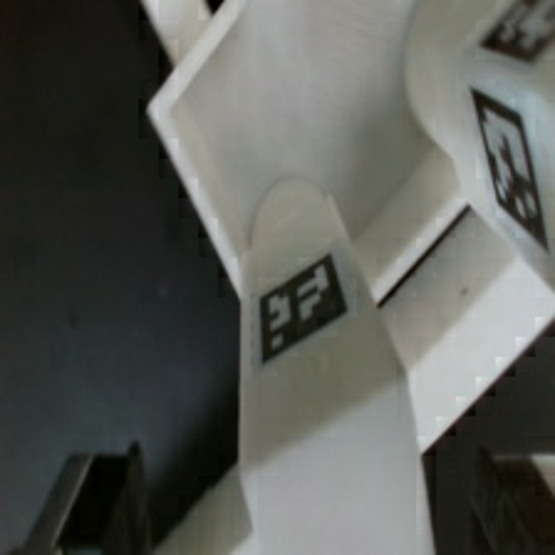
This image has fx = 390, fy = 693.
> What is the distance between the camera and the point at (x=268, y=169)? Reply in plain English.
From where the picture was taken, the point at (x=268, y=169) is about 0.146 meters away.
> Which lies at a shorter distance from the camera: the point at (x=201, y=234) or the point at (x=377, y=335)? Reply in plain English.
Of the point at (x=377, y=335) and the point at (x=201, y=234), the one nearer the lens is the point at (x=377, y=335).
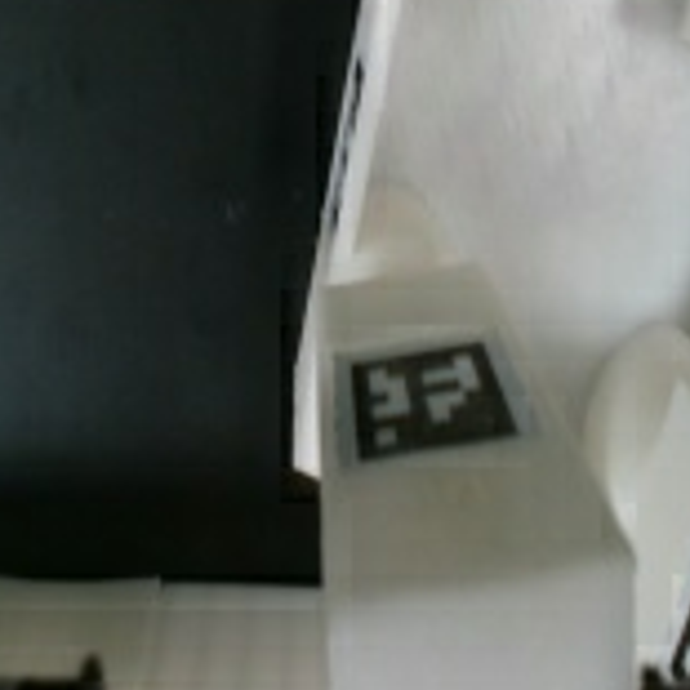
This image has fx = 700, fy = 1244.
> What is the distance between the camera and the point at (x=678, y=331)? Reply in plain English.
From where the picture was taken, the point at (x=678, y=331) is about 0.170 meters away.
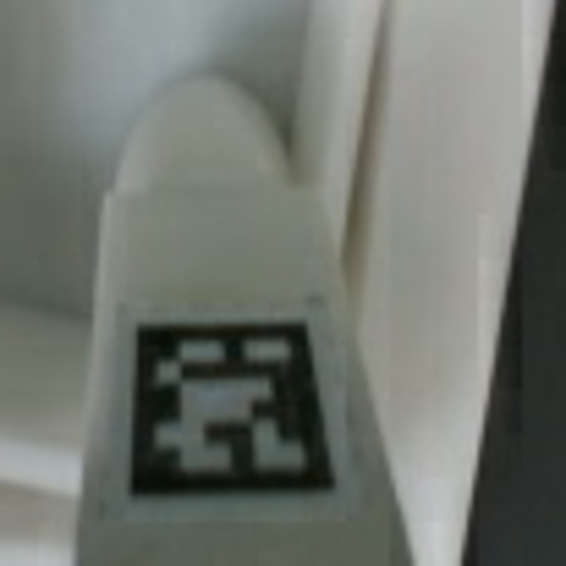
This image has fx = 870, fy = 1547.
> What is the distance between the camera and the point at (x=189, y=535)? Reply in plain English.
From where the picture was taken, the point at (x=189, y=535) is about 0.074 meters away.
